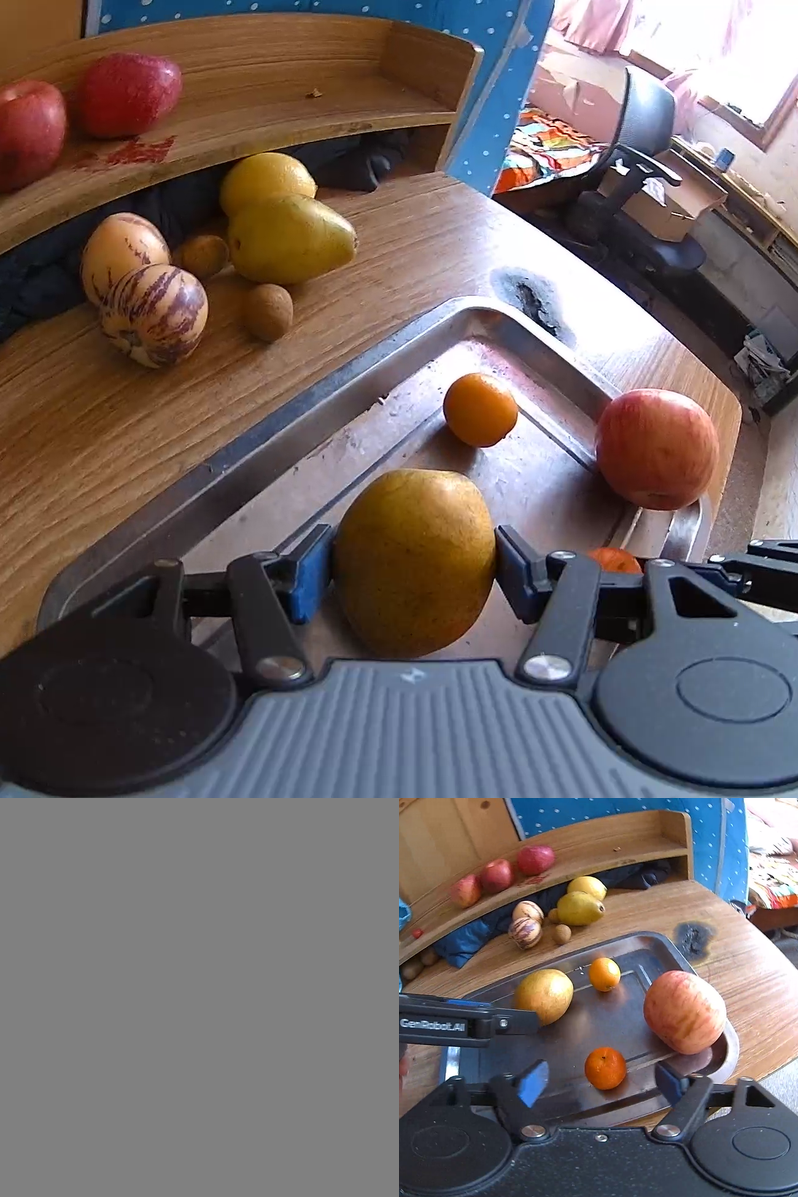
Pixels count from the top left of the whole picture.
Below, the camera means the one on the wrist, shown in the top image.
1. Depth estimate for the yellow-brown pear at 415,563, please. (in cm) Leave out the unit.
11.7
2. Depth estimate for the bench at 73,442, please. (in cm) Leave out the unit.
16.7
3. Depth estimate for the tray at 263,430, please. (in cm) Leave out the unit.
18.1
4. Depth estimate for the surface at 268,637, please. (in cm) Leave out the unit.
6.7
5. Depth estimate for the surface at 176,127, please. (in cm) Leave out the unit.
22.8
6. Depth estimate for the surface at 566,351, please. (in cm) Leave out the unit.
25.8
